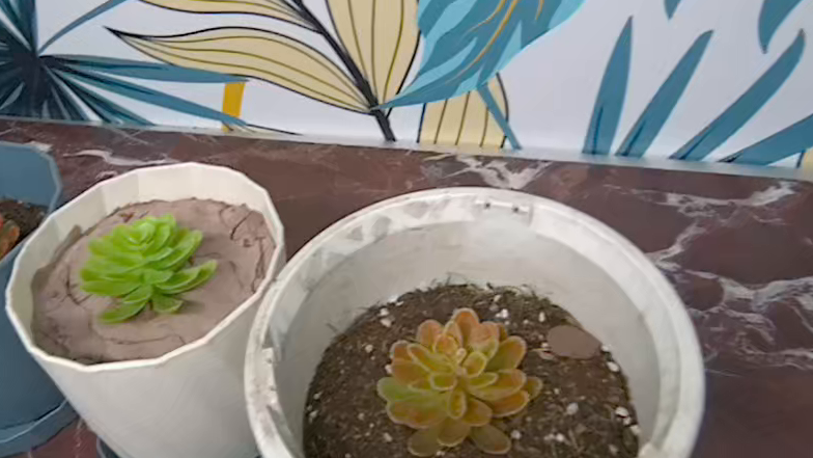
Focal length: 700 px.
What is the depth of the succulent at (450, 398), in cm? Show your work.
Real span ~ 5.9 cm
Edges: (421, 455), (490, 323)
Apparent span = sqrt((490 - 421)**2 + (455 - 323)**2) = 149 px
Depth = focal length * real span / apparent span = 700 * 5.9 / 149 = 27.7 cm
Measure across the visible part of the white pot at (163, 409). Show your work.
Real span ~ 15.0 cm
Edges: (119, 456), (161, 166)
Apparent span = sqrt((161 - 119)**2 + (456 - 166)**2) = 293 px
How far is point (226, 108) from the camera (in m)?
0.663
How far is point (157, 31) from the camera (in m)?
0.631
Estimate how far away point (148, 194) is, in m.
0.402
